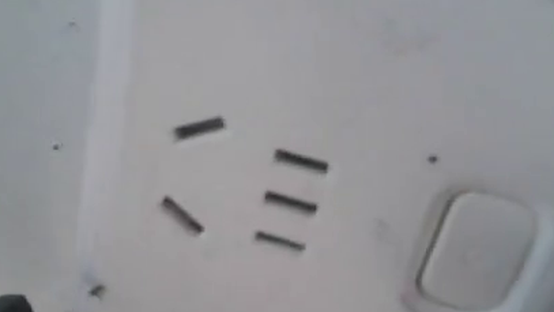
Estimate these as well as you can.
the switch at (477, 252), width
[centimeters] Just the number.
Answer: 1.2
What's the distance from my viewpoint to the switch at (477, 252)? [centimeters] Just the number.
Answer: 8.5
